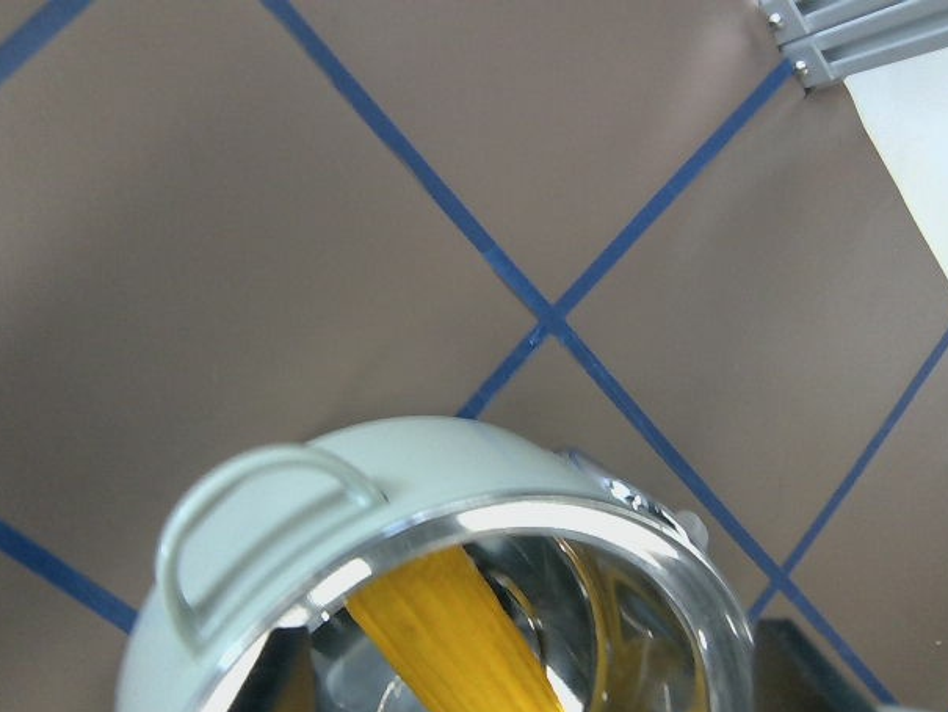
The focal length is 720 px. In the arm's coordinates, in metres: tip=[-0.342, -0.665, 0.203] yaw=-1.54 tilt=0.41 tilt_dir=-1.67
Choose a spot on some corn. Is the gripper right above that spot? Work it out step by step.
Corn: at (458, 661)
Where the gripper would land: (427, 541)
Gap right in the picture ≈ 0.026 m
Gap up in the picture ≈ -0.067 m
Picture right, in the arm's axes = (cos(yaw), sin(yaw)) = (cos(-1.54), sin(-1.54)) = (0.031, -1.000)
Picture up, in the arm's axes = (-sin(yaw), cos(yaw)) = (1.000, 0.031)
Move = gap right × picture right + gap up × picture up = 0.026 × (0.031, -1.000) + (-0.067) × (1.000, 0.031) = (-0.066, -0.028) m
Target = tip + move = (-0.342, -0.665) + (-0.066, -0.028) = (-0.408, -0.693) m
Distance to move = √((-0.066)² + (-0.028)²) = 0.072 m
Lined up (within 0.02 m)? 0.072 ≥ 0.02, so no
